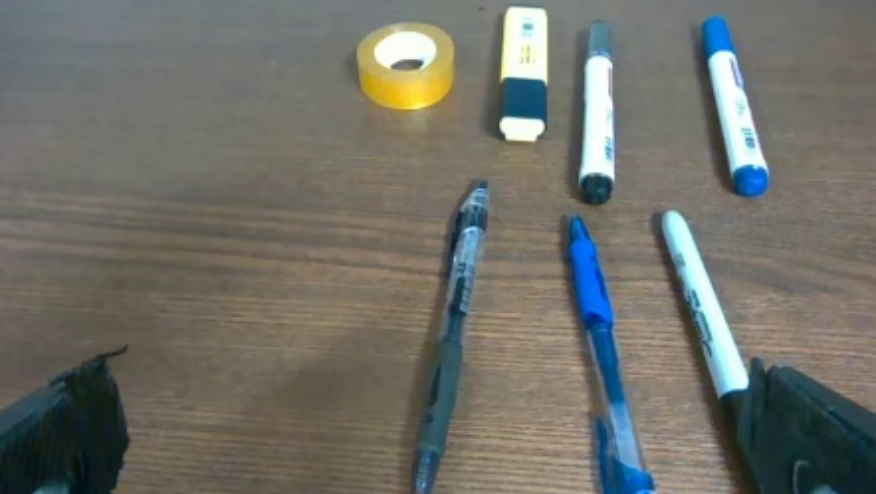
- Compute the left/right, up/down and forward/back components of the move to the blue pen @ (629, 483), in the hand frame.
- 0.060 m right, 0.107 m down and 0.071 m forward
- From the tips of the fingers, how far is it to the blue-capped marker @ (748, 163)?
- ~0.251 m
- How far forward must the end effector still travel before its fingertips draw level with the white pen @ (730, 377)?
- ~0.104 m
- Lateral shift needed to align the end effector with the white pen @ (730, 377)?
- 0.103 m right
